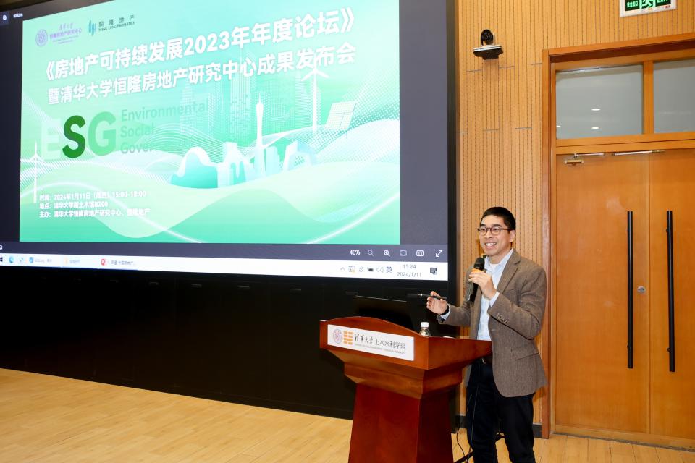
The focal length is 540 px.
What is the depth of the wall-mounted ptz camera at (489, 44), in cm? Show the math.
Edges: (487, 29), (487, 60)
True size ≈ 21.4 cm
Apparent size = 60 − 29 = 31 px
Depth = focal length × true size ÷ apparent size = 540 × 21.4 ÷ 31 = 372.8 cm
